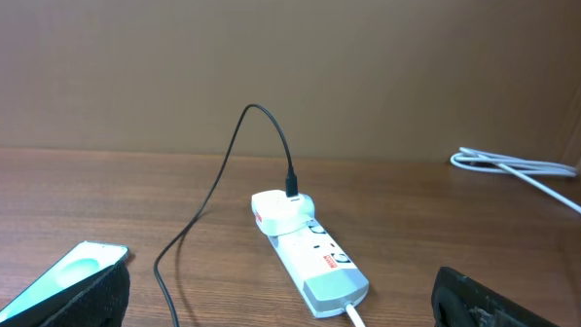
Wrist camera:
**Question:** Say the depth of point [485, 251]. Measure in cm.
**Answer:** 40.4 cm

**Question:** What distance is there between point [390, 221] and point [161, 279]? Measure in cm.
**Answer:** 31.3 cm

**Question:** Does point [154, 67] fall at a range of less than 40 cm from the camera? Write 1 for yes and 0 for no.
**Answer:** 0

**Question:** Is point [442, 136] out past 100 cm from the camera? Write 1 for yes and 0 for no.
**Answer:** 0

**Question:** quick check: point [390, 221] or point [444, 84] closer to cam?
**Answer:** Point [390, 221]

**Question:** For this image, determine the depth of point [144, 123]. Measure in cm.
**Answer:** 63.5 cm

